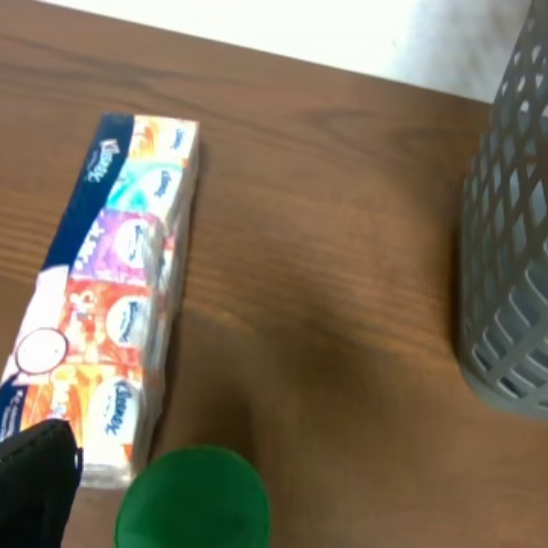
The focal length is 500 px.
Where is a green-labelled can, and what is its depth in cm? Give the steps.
Location: (194, 503)
Edge pixels: (125, 497), (267, 497)
Span in pixels = 267 − 125 = 142 px
Physical span ≈ 6.0 cm
Depth = focal length × physical span ÷ span in pixels = 500 × 6.0 ÷ 142 = 21.1 cm
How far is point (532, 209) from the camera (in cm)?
24.1
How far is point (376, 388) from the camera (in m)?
0.348
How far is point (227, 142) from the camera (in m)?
0.464
